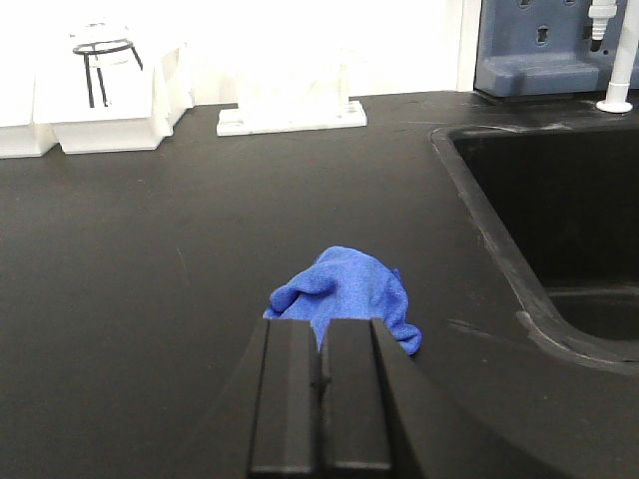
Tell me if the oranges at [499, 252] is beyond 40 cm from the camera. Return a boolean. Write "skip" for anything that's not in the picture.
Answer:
skip
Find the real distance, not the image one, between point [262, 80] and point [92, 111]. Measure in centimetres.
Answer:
Point [262, 80] and point [92, 111] are 23.0 cm apart.
